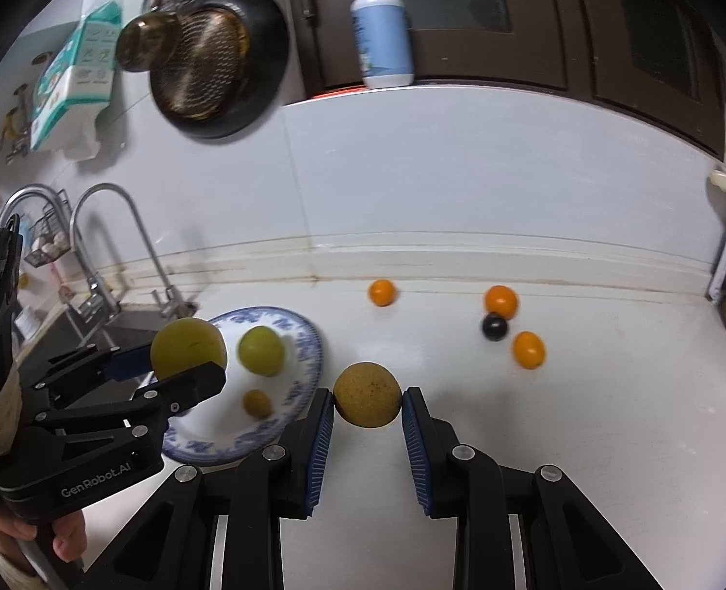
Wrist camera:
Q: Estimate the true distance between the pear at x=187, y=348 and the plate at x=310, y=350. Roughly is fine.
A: About 16 centimetres
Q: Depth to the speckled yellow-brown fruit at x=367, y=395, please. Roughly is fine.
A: About 11 centimetres
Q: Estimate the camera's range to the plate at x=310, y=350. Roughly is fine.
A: About 30 centimetres
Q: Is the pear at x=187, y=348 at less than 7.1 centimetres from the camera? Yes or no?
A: No
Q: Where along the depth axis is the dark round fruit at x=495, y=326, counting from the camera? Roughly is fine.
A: About 28 centimetres
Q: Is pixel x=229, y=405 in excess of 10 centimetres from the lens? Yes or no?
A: Yes
